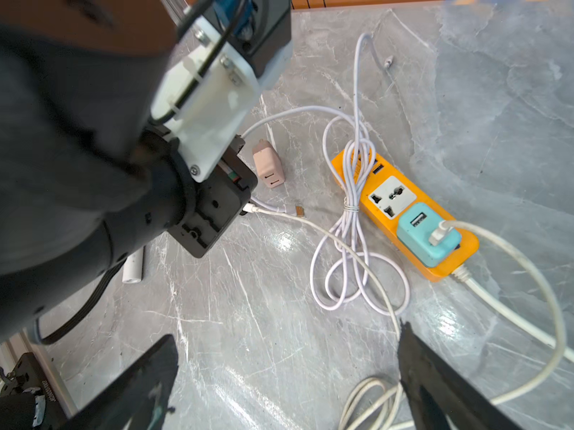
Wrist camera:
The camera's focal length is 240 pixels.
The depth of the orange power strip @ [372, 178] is 0.26 metres.
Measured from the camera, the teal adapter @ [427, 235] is 0.18 metres away.
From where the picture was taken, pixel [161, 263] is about 0.38 metres away.
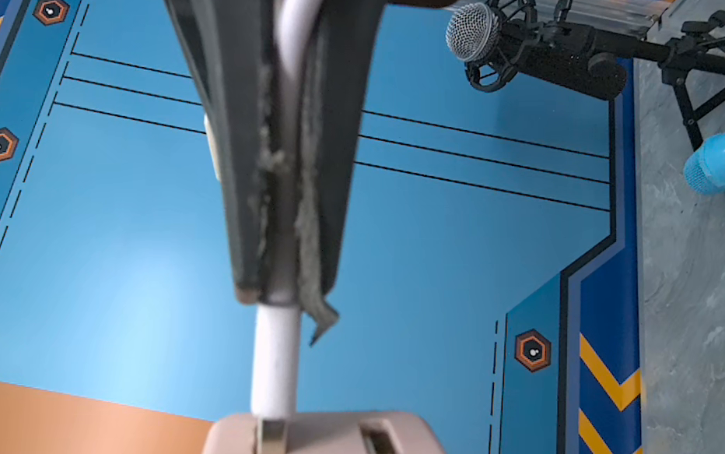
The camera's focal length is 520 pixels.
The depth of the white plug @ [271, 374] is 0.08 metres.
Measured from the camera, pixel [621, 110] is 0.76 metres away.
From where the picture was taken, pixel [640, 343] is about 0.62 metres away.
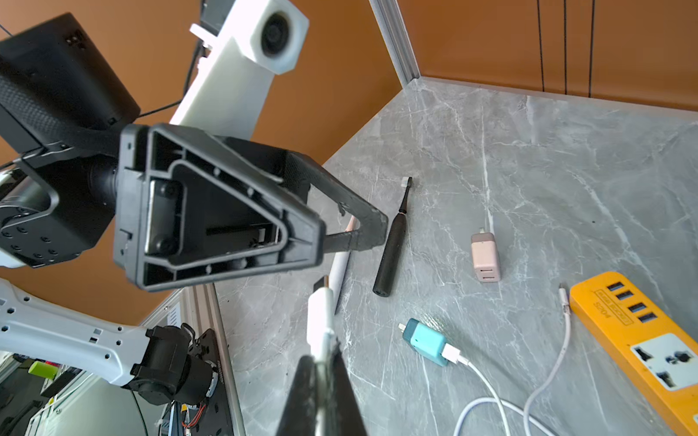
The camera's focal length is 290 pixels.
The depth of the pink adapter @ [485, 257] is 0.38 metres.
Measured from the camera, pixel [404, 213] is 0.52 metres away.
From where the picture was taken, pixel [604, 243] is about 0.37 metres away.
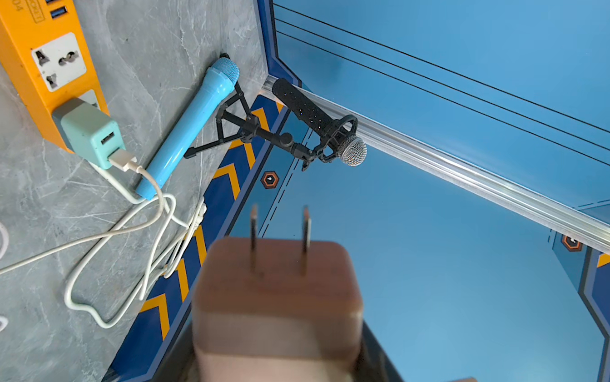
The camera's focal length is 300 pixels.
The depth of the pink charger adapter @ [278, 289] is 0.08 metres.
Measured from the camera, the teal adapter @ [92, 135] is 0.22 metres away.
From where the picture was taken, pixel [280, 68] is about 0.73 metres away.
